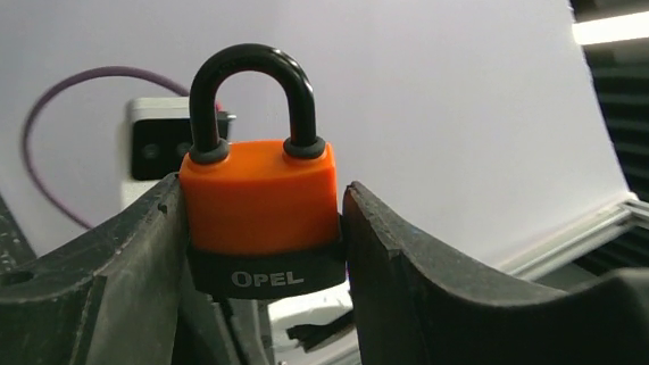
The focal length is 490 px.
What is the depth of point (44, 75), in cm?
77.7
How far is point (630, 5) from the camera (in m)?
2.203
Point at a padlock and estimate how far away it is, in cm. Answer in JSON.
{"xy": [266, 254], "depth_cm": 12.6}
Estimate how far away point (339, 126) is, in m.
0.798
